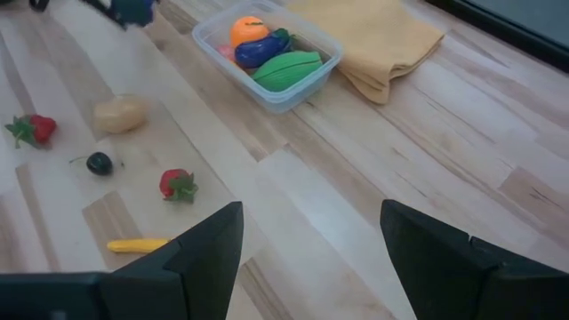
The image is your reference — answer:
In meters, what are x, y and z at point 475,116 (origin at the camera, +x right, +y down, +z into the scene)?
(0.235, -0.057, 0.355)

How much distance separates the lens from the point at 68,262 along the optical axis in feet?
0.898

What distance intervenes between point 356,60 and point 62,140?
14.53 inches

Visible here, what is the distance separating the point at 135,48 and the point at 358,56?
331mm

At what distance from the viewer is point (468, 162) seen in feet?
1.056

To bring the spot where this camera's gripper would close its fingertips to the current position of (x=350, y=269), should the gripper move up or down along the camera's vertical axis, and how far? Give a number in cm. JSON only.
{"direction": "down", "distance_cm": 8.0}

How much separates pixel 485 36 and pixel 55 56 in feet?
2.134

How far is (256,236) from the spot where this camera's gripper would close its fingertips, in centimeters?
18.6

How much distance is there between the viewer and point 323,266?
0.268 metres

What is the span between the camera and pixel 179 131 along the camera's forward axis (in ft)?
1.157

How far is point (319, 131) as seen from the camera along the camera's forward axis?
1.141 ft

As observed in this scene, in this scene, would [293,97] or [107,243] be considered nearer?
[107,243]

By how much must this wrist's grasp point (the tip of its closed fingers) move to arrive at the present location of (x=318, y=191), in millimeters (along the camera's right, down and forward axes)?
(25, 12, 198)

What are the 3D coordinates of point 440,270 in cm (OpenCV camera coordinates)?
(3.9, 2.7, 7.2)

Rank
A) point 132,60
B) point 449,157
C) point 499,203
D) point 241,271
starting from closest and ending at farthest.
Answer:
point 241,271, point 499,203, point 449,157, point 132,60

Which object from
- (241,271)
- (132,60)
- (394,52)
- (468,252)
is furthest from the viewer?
(132,60)

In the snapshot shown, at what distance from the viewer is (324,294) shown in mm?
255

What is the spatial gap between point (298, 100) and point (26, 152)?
33.2cm

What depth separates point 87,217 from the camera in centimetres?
29.7

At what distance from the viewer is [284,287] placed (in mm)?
259

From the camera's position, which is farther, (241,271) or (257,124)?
(257,124)

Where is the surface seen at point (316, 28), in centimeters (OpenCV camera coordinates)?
(3.8, -16.8, 36.1)

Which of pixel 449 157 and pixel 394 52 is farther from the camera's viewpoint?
pixel 394 52

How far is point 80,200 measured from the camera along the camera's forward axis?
12.08 inches

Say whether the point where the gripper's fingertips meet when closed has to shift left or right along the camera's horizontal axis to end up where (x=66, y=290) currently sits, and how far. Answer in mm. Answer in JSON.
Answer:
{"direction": "left", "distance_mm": 38}

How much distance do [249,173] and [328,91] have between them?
0.513ft
